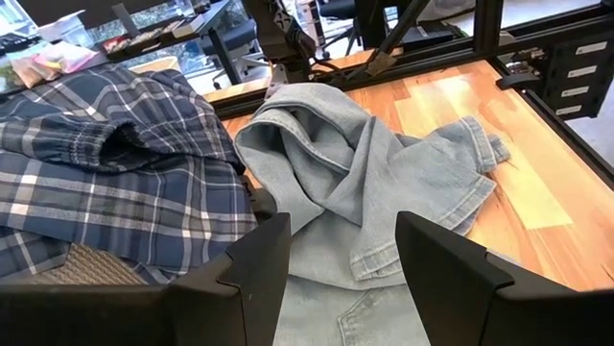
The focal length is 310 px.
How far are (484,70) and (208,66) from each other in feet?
9.964

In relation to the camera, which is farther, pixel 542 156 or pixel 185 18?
pixel 185 18

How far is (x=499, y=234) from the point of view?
1.118 feet

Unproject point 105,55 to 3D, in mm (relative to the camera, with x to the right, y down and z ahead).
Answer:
(-1506, -897, 2262)

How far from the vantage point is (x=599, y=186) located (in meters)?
0.352

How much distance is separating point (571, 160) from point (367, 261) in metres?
0.304

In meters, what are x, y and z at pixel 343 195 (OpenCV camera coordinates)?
(0.037, 0.020, 0.339)

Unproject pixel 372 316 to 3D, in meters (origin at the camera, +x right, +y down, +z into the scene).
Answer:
(0.062, 0.136, 0.303)

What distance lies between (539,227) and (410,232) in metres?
0.331

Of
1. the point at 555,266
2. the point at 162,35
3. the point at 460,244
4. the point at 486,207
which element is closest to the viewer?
the point at 460,244

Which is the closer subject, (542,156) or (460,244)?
(460,244)

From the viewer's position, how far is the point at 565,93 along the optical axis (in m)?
0.666

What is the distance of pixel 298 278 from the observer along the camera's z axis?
1.170 feet

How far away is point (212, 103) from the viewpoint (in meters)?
0.789

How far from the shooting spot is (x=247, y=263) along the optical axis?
69mm

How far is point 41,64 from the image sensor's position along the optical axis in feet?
8.214

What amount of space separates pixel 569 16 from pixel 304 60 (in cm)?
55.2

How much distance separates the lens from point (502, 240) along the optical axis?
335mm

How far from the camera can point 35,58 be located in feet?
8.204

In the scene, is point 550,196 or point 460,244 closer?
point 460,244

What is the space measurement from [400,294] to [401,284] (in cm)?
1.1

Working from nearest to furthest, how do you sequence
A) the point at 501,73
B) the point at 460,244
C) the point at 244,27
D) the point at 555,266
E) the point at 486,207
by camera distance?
the point at 460,244, the point at 555,266, the point at 486,207, the point at 501,73, the point at 244,27

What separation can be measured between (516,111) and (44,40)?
12.057 feet
